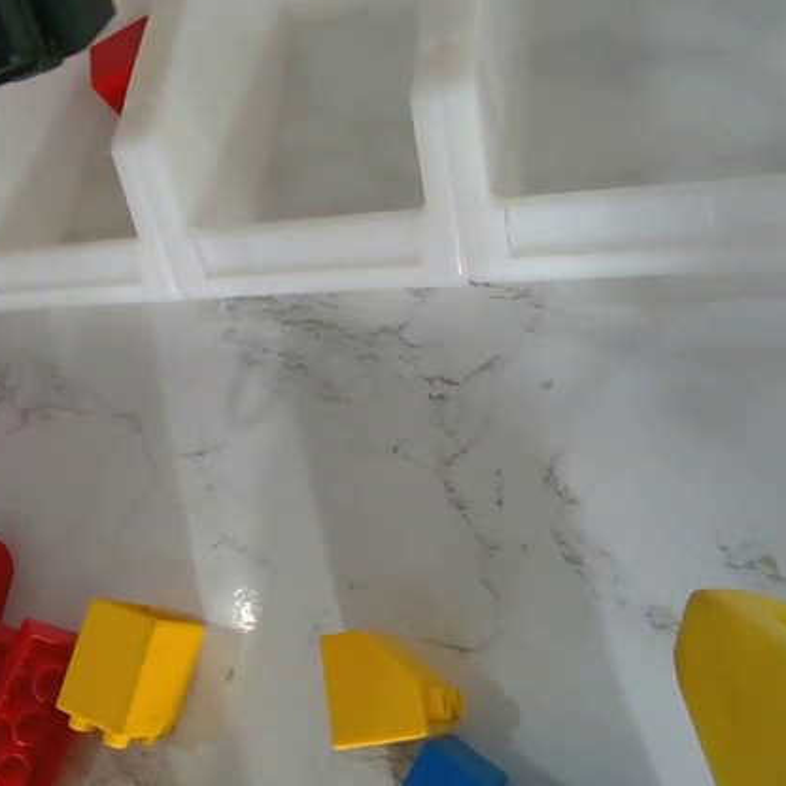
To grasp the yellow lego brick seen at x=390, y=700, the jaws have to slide right.
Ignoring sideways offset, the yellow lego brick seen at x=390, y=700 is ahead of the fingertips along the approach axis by 3 in.
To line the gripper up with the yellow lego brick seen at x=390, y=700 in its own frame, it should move 1 in right and 4 in down.
